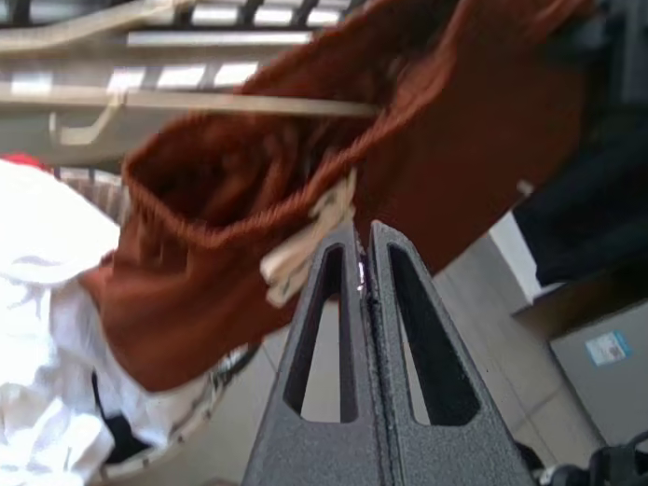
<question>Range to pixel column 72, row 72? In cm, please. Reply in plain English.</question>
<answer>Maybe 93 cm.</answer>
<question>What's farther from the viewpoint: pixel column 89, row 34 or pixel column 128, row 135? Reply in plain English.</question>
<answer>It's pixel column 128, row 135.</answer>
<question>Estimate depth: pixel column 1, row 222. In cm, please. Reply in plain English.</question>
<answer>59 cm, roughly.</answer>
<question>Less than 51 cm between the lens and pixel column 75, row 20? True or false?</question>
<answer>false</answer>
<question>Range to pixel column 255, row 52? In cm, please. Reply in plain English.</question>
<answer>Close to 115 cm.</answer>
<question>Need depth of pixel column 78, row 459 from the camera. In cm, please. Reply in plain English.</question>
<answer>About 59 cm from the camera.</answer>
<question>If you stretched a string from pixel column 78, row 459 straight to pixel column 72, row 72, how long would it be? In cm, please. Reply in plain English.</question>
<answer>~61 cm</answer>
